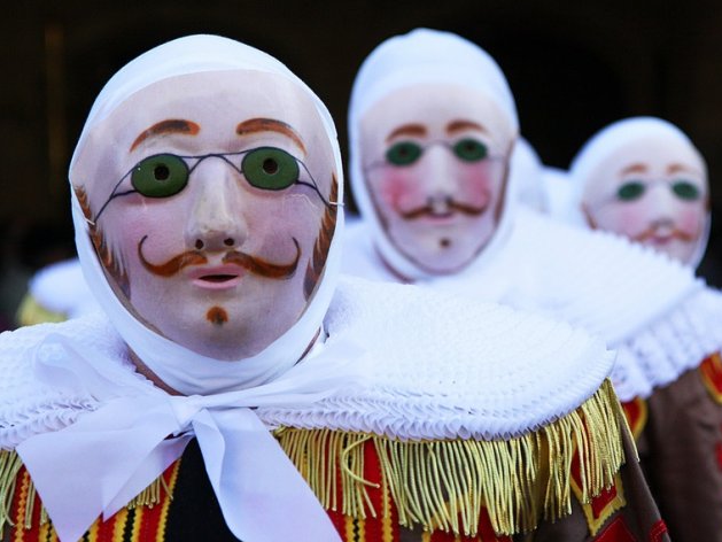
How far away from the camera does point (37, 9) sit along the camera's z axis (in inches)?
399

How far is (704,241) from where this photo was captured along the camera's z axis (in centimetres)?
453

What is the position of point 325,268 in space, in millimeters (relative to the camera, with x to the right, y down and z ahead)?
(-49, -4, 2203)

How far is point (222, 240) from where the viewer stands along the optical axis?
2.05 m

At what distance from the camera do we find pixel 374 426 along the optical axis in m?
2.13

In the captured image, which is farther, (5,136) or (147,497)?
(5,136)

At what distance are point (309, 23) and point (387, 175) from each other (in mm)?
6889

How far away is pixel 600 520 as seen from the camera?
2.24m

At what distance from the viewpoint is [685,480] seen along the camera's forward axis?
3.37 metres

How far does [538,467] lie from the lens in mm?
2155

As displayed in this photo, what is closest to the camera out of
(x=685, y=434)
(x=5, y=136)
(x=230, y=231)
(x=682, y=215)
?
(x=230, y=231)

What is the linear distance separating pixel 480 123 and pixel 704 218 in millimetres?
1054

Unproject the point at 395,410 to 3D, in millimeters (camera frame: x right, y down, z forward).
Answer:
(46, 185, 2121)

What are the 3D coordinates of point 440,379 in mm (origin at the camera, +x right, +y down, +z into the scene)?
(107, 147, 2168)

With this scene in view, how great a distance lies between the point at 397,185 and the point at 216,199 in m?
1.57

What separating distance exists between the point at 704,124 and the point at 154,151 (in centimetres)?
847

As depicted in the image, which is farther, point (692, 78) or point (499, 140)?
point (692, 78)

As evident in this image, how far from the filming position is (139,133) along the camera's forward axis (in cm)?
212

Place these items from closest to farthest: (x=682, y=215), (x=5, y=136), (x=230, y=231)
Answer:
(x=230, y=231)
(x=682, y=215)
(x=5, y=136)

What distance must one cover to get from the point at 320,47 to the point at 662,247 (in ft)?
20.8

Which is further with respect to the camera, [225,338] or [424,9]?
[424,9]

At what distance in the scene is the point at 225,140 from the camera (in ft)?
6.91

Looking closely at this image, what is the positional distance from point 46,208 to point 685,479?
24.0 ft
